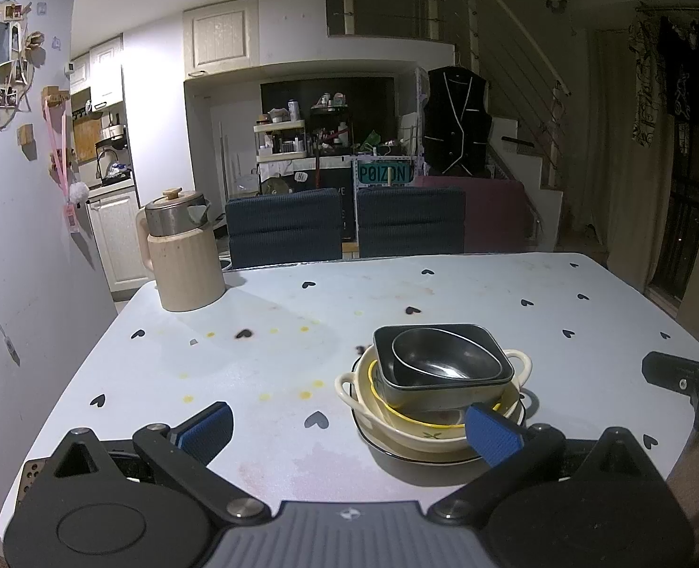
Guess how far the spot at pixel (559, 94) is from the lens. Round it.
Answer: Roughly 199 centimeters.
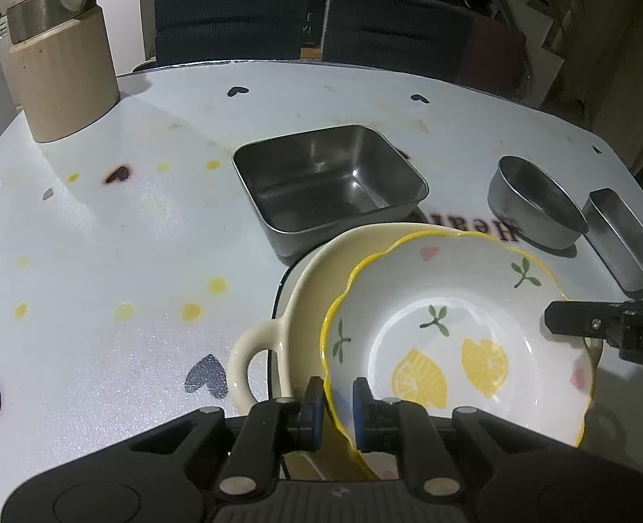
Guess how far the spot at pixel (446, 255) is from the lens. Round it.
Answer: Roughly 19 centimeters.
